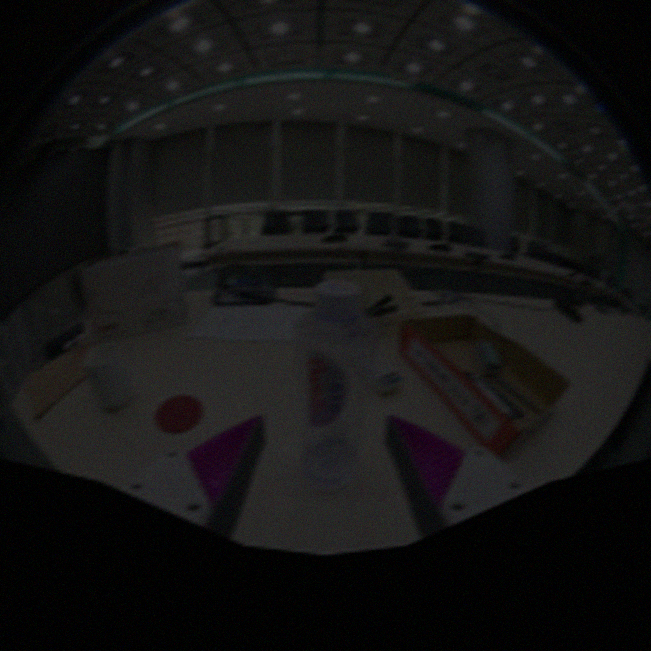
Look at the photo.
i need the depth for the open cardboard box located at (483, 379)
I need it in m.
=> around 0.42 metres
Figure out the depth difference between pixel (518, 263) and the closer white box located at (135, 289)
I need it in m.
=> around 1.48 metres
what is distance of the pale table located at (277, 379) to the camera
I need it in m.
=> around 0.45 metres
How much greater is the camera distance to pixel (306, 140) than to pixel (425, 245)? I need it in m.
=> around 1.89 metres
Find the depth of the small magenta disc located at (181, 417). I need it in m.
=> around 0.34 metres
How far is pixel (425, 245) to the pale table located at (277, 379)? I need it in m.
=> around 2.27 metres
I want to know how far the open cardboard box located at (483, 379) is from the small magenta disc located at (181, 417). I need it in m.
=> around 0.55 metres
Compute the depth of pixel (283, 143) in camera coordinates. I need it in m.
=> around 4.10 metres
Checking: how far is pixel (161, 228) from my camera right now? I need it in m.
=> around 4.23 metres
